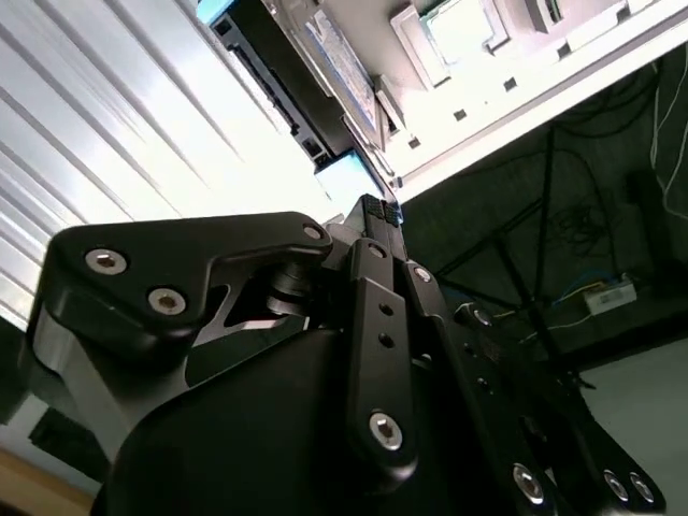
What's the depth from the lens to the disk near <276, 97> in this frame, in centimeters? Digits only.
16.9

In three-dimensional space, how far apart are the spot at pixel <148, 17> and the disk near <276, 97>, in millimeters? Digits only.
192

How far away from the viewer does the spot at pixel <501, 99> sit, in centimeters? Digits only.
31.6

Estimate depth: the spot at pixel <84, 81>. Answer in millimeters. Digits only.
315

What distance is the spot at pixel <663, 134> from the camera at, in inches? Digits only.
45.8

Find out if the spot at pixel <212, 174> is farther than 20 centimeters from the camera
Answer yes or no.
Yes.

